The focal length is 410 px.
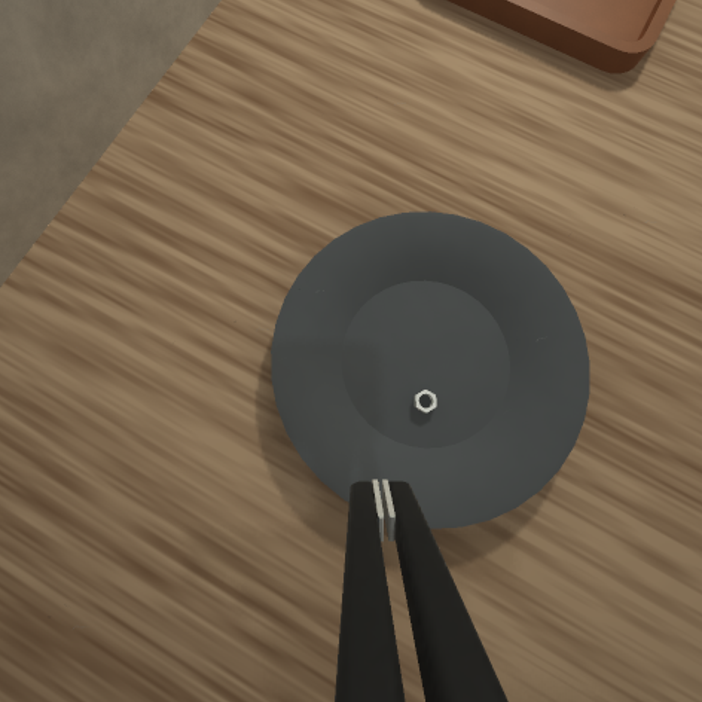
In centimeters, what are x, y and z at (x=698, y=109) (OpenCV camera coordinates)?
(20.4, -14.2, 23.9)

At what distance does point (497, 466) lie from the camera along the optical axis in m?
0.191

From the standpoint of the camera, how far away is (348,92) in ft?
0.777

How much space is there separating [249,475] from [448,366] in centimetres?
11.0

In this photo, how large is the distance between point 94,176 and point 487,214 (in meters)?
0.219

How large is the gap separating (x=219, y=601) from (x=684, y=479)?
0.225 m

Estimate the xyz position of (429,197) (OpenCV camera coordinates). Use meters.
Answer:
(0.043, -0.086, 0.226)

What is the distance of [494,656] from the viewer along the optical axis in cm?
18.8

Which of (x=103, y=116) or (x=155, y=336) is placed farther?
(x=103, y=116)

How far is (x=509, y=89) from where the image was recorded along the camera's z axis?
23.9 centimetres

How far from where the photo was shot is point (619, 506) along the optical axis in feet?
0.657

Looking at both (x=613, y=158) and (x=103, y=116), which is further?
(x=103, y=116)

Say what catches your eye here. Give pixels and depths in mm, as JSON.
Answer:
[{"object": "nut", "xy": [433, 400], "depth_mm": 198}, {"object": "plate", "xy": [443, 341], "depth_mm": 208}]

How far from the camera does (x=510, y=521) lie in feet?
0.650

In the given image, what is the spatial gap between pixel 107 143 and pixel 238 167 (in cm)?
49.7

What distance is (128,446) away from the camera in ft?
0.656

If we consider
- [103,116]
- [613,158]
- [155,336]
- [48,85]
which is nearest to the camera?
[155,336]

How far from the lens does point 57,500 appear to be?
0.195 m
